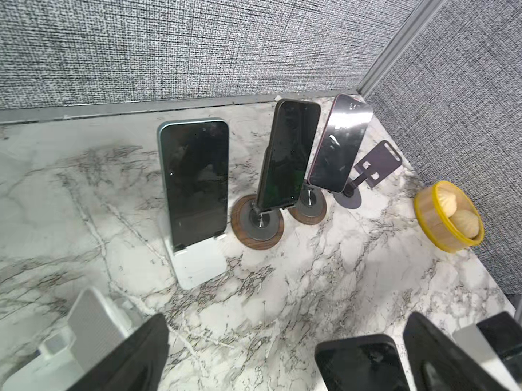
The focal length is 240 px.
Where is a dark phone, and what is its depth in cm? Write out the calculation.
Pixel: (193, 142)
Opposite edges: (165, 186), (227, 181)
Size in pixels = sqrt((227 - 165)**2 + (186 - 181)**2) = 62 px
Physical size ~ 6.8 cm
Depth = focal length * physical size / size in pixels = 240 * 6.8 / 62 = 26.3 cm
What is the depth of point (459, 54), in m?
0.644
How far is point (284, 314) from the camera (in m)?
0.364
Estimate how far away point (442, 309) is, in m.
0.509
